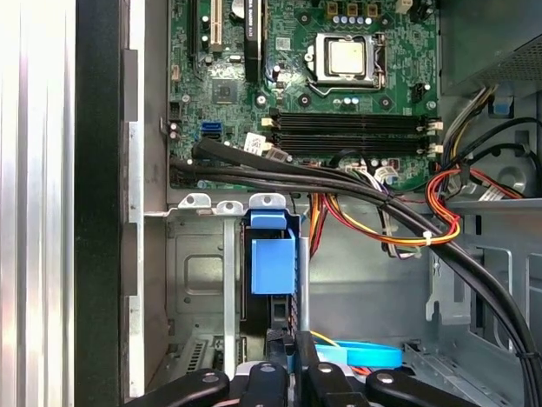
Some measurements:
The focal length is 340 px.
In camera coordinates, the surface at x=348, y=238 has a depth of 0.327m.
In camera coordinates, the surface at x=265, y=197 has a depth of 0.163m.
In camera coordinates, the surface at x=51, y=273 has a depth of 0.305m.
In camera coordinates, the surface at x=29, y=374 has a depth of 0.303m.
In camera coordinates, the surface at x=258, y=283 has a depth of 0.157m.
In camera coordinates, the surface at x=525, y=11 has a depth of 0.230m.
